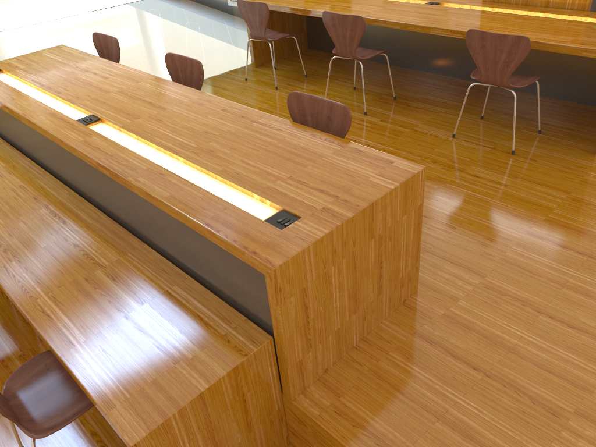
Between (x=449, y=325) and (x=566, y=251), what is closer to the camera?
(x=449, y=325)

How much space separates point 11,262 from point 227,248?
110 cm

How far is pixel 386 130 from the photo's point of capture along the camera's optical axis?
3.57 m

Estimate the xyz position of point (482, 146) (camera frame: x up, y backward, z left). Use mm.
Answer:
(487, -3260, -1164)

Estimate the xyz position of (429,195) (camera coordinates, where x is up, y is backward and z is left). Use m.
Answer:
(0.16, -2.84, -0.73)

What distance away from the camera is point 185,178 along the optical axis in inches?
79.0

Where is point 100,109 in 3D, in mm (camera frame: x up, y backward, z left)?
(584, -2647, 1010)

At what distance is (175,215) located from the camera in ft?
5.94

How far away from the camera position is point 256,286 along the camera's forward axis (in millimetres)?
1627

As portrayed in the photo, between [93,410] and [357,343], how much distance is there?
3.89 feet

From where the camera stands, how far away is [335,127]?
7.45ft

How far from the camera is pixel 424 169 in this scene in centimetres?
188

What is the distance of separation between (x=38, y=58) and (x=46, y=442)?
2.62 meters

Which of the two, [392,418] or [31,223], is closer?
[392,418]

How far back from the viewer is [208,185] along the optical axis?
195 centimetres

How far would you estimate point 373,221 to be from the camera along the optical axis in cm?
176

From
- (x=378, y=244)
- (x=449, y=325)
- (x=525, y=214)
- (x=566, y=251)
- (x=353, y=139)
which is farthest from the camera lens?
(x=353, y=139)

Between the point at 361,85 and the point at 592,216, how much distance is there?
230 centimetres

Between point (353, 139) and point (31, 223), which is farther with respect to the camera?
point (353, 139)

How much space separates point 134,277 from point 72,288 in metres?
0.23

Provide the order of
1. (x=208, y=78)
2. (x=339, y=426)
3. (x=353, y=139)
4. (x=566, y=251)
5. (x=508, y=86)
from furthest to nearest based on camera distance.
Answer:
(x=208, y=78) → (x=353, y=139) → (x=508, y=86) → (x=566, y=251) → (x=339, y=426)

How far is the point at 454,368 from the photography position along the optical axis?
73.7 inches

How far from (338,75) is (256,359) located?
3.43m
